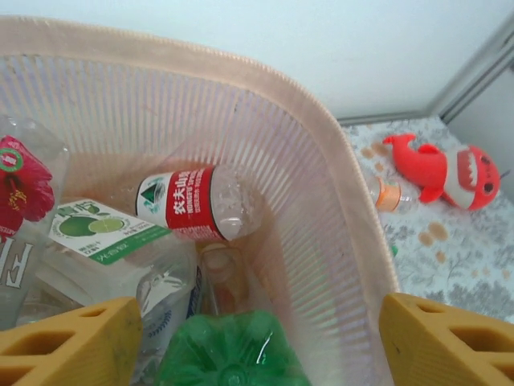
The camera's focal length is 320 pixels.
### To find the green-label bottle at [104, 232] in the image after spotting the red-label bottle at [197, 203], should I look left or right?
left

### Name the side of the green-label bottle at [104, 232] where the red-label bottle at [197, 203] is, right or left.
right

